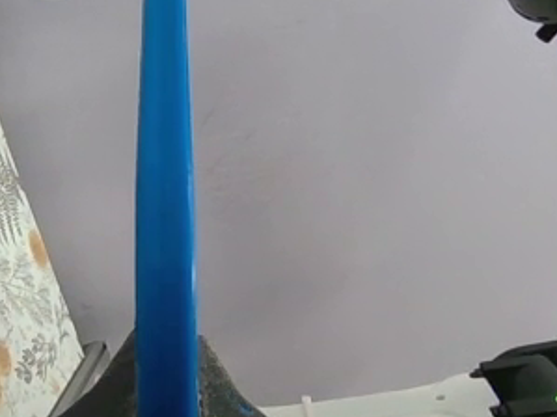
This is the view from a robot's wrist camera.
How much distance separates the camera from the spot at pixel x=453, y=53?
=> 768 mm or so.
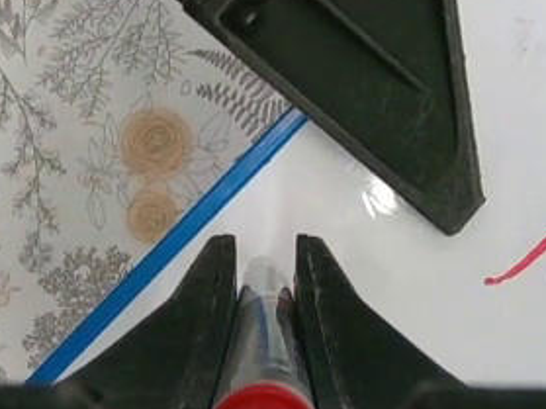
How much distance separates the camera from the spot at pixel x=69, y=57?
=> 430 mm or so.
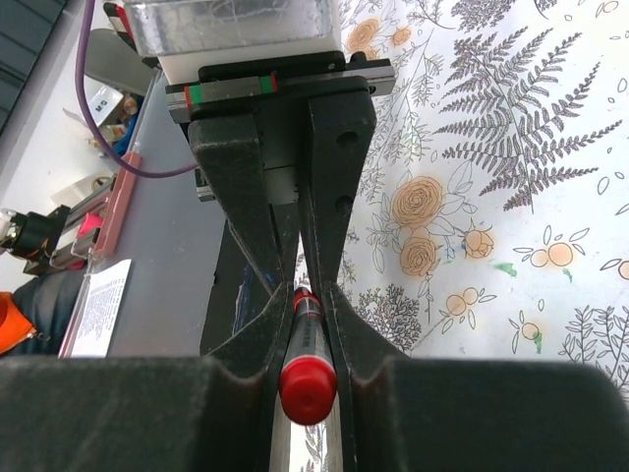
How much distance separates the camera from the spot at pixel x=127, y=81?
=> 2033 mm or so.
